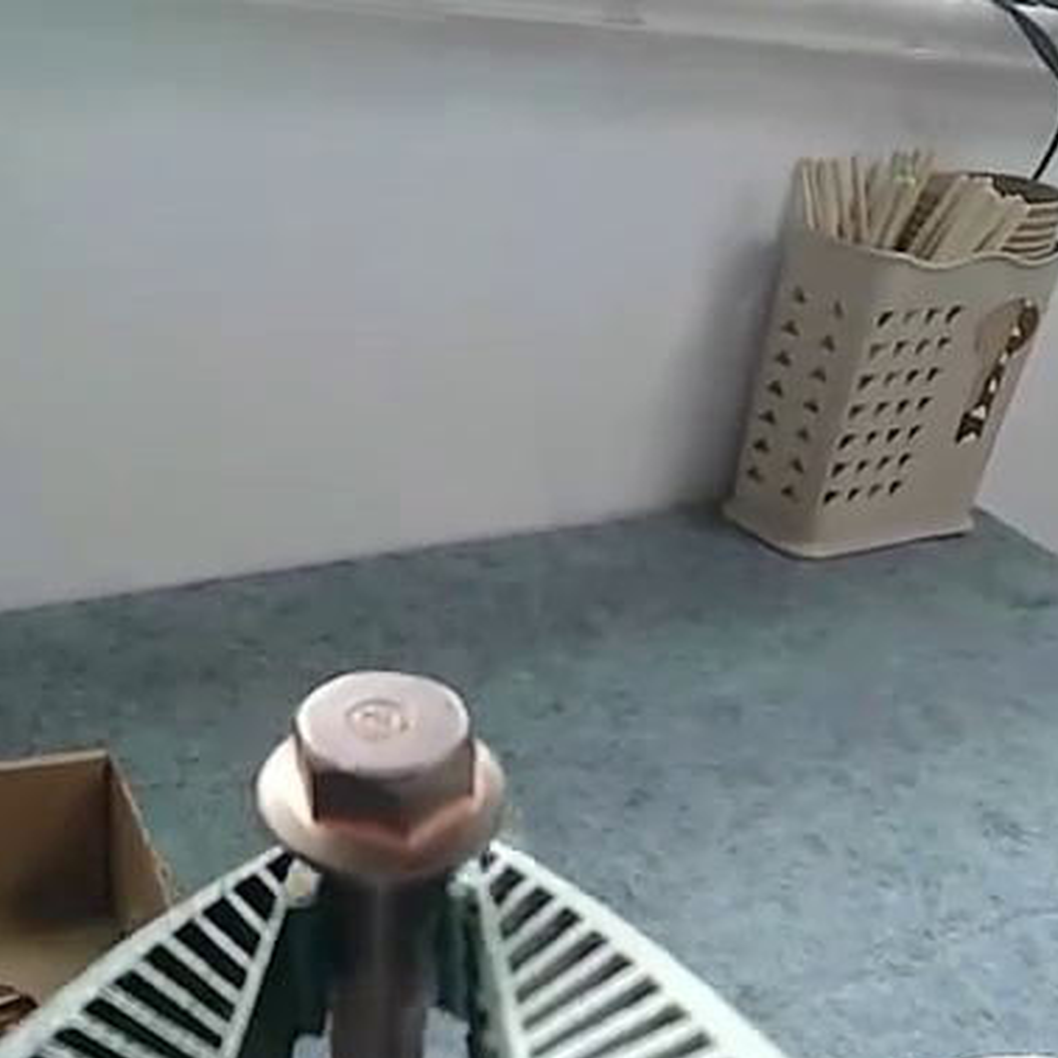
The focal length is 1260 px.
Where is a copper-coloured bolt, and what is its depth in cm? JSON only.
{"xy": [379, 762], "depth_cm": 11.0}
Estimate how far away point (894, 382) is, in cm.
63.1
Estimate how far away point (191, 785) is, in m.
0.44
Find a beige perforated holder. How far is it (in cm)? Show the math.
Position in the image: (897, 351)
Endpoints: (857, 548), (922, 262)
Size in the image = sqrt((922 - 857)^2 + (548 - 262)^2) = 293 px
True size ≈ 15.1 cm
Depth = focal length * true size / size in the image = 1260 * 15.1 / 293 = 64.9 cm
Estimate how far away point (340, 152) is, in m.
0.49
